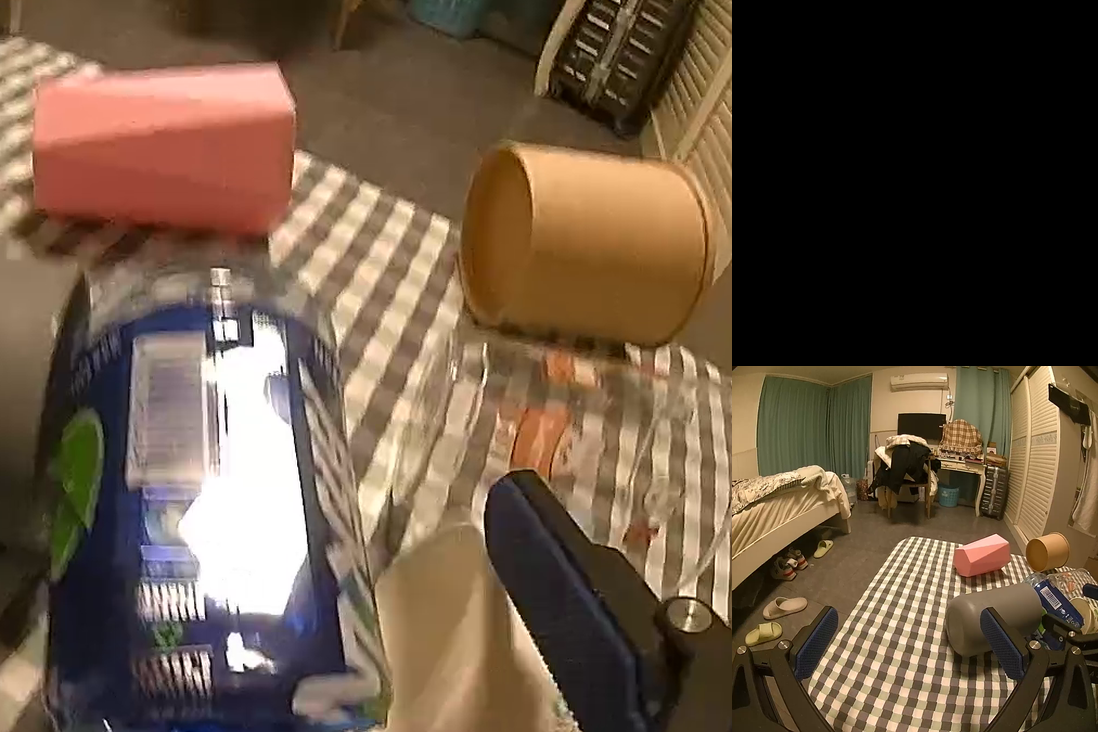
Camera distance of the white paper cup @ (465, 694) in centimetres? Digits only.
10.9
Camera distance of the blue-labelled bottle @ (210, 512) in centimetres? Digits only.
11.5
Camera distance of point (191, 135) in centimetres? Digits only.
22.1
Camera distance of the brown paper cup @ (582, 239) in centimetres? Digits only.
24.1
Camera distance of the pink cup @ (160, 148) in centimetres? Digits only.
22.0
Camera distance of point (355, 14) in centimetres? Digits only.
202.8
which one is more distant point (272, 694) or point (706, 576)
point (706, 576)
